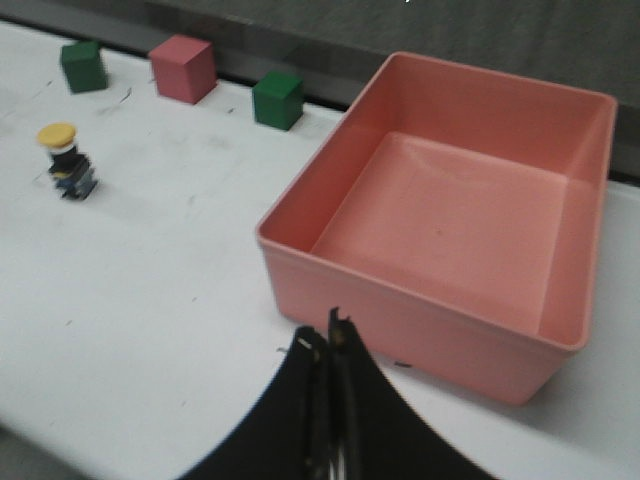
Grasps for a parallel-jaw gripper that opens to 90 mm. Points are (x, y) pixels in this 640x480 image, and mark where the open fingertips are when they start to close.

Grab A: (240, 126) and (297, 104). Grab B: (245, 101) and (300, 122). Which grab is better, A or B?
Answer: B

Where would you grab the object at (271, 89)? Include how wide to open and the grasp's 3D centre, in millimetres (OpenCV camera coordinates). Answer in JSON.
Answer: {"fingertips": [[248, 100], [300, 119]], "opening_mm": 83, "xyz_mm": [-55, -151, 629]}

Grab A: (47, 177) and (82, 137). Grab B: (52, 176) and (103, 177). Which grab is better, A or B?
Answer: A

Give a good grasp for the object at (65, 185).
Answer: [[37, 166], [94, 147]]

